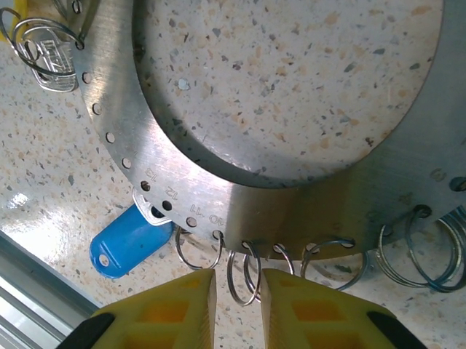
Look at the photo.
<question>To pick up the blue key at pixel (132, 243), how wide is it across?
[A] 40 mm
[B] 22 mm</question>
<answer>B</answer>
<question>In three-dimensional space, how far apart are the silver key at pixel (52, 62) and the blue key at pixel (132, 243)?
[A] 83 mm
[B] 58 mm</question>
<answer>A</answer>
